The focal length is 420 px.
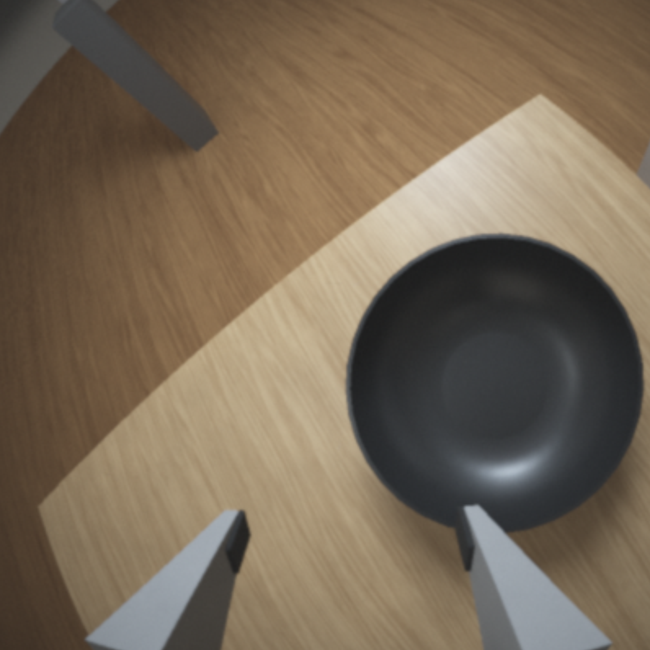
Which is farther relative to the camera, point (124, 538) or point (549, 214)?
point (124, 538)

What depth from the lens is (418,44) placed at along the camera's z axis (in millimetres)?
1191

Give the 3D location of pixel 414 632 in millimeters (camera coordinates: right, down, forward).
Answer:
(57, 219, 237)

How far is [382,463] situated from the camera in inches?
9.49

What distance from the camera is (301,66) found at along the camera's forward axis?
4.524ft

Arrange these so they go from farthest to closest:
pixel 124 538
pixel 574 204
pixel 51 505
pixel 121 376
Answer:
pixel 121 376
pixel 51 505
pixel 124 538
pixel 574 204

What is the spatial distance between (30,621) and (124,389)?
60.47 inches

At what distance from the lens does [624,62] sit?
0.88 metres

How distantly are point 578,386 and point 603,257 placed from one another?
0.10m

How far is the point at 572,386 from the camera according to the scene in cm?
23.1

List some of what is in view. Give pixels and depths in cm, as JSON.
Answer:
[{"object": "bowl", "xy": [495, 381], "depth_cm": 25.6}]

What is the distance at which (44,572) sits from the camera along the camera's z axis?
54.19 inches

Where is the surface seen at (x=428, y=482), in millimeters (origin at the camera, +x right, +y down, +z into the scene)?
(62, 97, 240)

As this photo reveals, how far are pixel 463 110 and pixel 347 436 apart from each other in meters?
1.11

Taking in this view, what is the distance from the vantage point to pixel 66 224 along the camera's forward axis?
70.76 inches

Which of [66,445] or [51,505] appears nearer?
[51,505]

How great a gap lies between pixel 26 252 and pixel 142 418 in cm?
225.4

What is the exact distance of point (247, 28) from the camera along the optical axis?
1.62m
